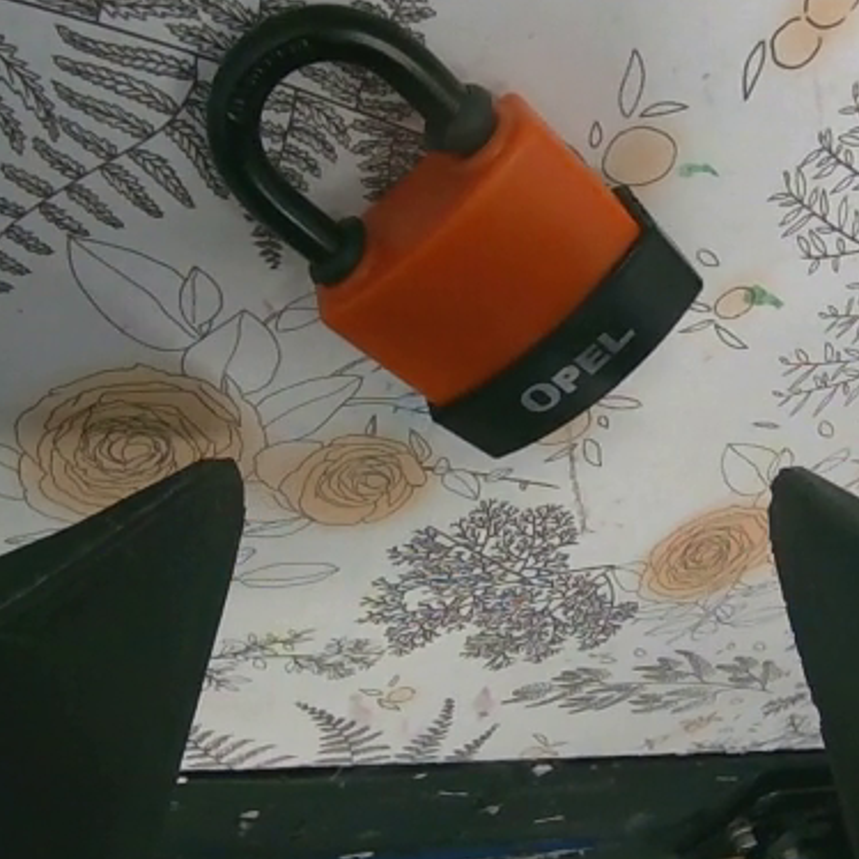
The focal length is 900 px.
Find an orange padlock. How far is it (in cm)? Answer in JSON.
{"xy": [511, 283], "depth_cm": 12.7}
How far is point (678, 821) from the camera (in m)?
0.391
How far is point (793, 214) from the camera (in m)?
0.163
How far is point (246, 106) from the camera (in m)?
0.112
